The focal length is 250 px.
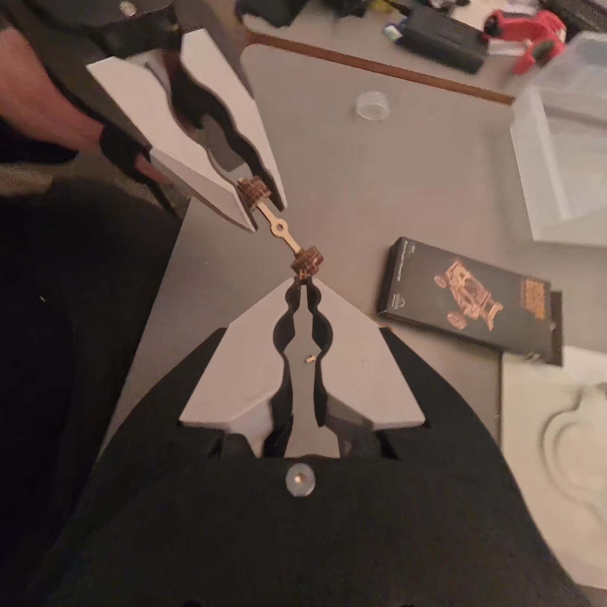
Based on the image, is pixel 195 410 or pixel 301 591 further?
pixel 195 410

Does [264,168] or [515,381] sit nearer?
[264,168]

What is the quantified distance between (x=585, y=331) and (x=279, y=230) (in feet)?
1.296

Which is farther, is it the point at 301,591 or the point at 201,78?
the point at 201,78

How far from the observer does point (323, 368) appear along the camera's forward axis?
0.079 m

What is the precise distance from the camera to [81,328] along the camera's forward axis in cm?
25.5

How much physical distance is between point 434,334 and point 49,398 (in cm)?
39.0

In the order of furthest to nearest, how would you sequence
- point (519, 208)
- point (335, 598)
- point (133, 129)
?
point (519, 208) → point (133, 129) → point (335, 598)

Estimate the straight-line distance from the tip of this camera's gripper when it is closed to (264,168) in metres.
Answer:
0.072

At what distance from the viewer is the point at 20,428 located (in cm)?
20.9

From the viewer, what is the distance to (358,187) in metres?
0.330

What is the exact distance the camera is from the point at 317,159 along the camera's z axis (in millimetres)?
335

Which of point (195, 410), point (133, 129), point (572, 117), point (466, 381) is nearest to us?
point (195, 410)

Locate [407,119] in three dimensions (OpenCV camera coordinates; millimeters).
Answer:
(149, -264, 365)

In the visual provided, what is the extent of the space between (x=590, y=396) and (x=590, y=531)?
131 millimetres

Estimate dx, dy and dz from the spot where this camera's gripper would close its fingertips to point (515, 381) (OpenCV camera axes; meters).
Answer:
(0.236, 0.101, 0.131)

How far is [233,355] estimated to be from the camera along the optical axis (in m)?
0.083

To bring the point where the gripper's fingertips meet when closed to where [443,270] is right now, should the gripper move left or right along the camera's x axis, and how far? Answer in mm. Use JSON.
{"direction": "right", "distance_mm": 155}

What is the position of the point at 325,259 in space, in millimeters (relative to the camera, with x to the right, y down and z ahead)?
(26, -53, 301)

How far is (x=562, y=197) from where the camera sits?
29.1 cm

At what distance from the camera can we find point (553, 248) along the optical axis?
1.101 ft

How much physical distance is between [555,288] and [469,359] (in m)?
0.157

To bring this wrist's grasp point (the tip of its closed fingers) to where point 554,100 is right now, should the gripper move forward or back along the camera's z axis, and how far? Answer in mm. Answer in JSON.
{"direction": "forward", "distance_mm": 196}

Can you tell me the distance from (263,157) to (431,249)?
218 millimetres

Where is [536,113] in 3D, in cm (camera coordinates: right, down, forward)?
(29.5, -24.1, 32.3)

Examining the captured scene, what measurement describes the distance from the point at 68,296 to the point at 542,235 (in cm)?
55.2

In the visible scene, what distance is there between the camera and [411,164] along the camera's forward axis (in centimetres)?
34.7
